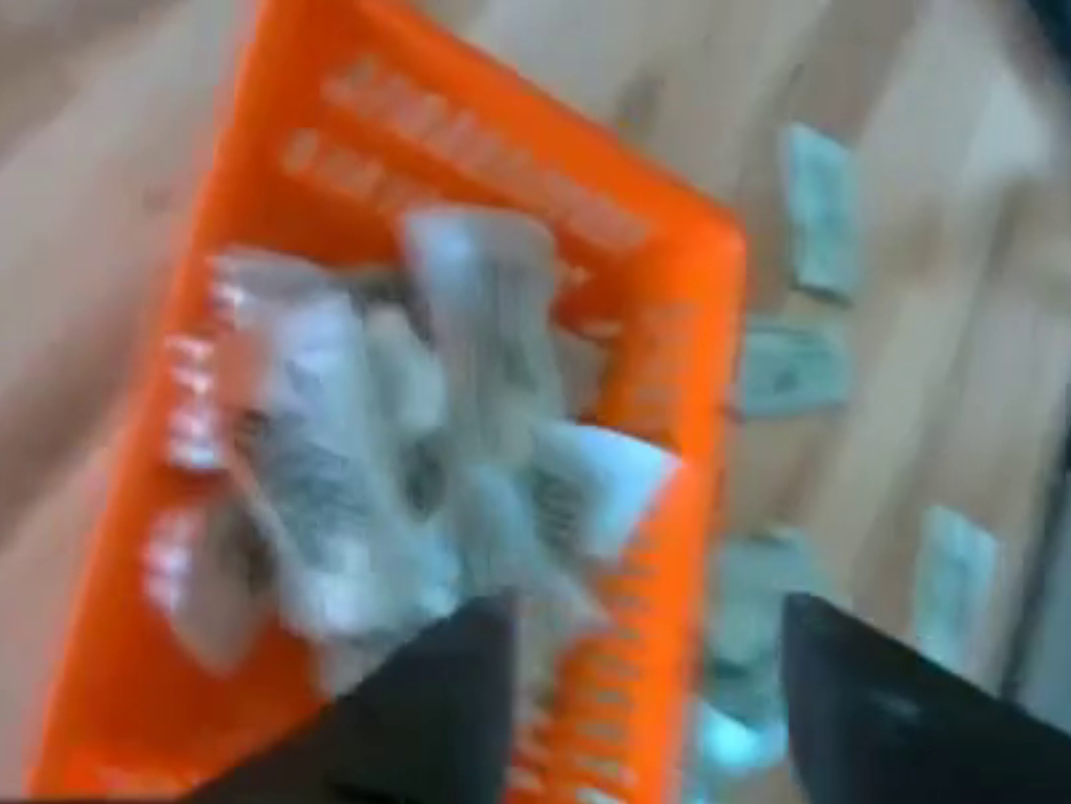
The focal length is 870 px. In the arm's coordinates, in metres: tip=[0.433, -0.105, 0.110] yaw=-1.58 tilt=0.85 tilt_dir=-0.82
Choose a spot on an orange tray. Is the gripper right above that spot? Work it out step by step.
Orange tray: pixel (382, 123)
Going straight down, the gripper lands at: (325, 646)
Gap right in the image ≈ -0.011 m (measured in the arm's xy plane; from this camera angle, the point appears right of the landing spot)
Gap up in the image ≈ 0.103 m
Image right, in the arm's axes = (cos(yaw), sin(yaw)) = (cos(-1.58), sin(-1.58)) = (-0.009, -1.000)
Image up, in the arm's axes = (-sin(yaw), cos(yaw)) = (1.000, -0.009)
Move = gap right · image right + gap up · image up = -0.011 · (-0.009, -1.000) + 0.103 · (1.000, -0.009) = (0.103, 0.010) m
Goal = tip + move = (0.433, -0.105) + (0.103, 0.010) = (0.536, -0.095) m
Length of the move = √(0.103² + 0.010²) = 0.103 m
Lined up (within 0.02 m)? 0.103 ≥ 0.02, so no
